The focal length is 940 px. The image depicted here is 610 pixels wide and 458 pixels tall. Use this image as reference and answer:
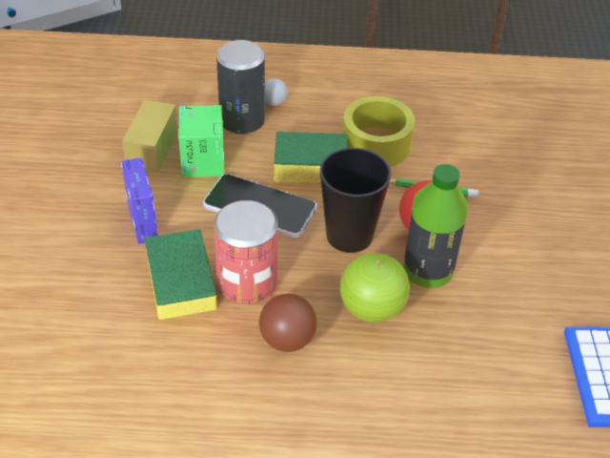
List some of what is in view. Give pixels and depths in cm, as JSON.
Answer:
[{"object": "bottle", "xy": [436, 229], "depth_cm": 108.3}, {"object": "sponge", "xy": [303, 155], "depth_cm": 126.1}]

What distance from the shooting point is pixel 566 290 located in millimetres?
1161

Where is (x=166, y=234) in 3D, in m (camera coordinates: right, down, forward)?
(-0.172, 0.007, 1.164)

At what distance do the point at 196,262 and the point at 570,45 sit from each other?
2194mm

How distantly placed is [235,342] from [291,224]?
0.194 m

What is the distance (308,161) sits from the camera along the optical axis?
1253 millimetres

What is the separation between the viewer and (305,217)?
1.224 m

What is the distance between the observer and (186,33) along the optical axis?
2.977 m

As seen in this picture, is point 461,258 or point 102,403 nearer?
point 102,403

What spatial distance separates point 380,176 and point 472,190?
0.168m

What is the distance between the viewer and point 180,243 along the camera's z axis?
1.153 metres

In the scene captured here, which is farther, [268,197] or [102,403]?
[268,197]

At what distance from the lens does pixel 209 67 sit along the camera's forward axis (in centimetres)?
145.3

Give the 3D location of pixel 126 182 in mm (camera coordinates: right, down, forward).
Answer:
(-222, -57, 1164)

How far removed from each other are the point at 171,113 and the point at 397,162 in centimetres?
32.3

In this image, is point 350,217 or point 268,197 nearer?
point 350,217

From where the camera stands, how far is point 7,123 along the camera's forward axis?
1.348 m

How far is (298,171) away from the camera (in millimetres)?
1262
